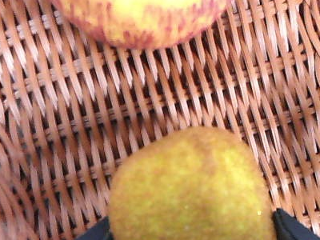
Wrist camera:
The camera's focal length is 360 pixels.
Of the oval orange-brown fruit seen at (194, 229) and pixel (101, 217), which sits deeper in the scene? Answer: Pixel (101, 217)
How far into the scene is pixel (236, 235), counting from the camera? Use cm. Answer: About 9.7 centimetres
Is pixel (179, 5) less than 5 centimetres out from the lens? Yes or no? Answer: No
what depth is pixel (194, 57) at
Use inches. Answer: About 6.1 inches
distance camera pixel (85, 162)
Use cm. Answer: About 15.3 centimetres
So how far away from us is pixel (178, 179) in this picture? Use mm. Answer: About 99 millimetres
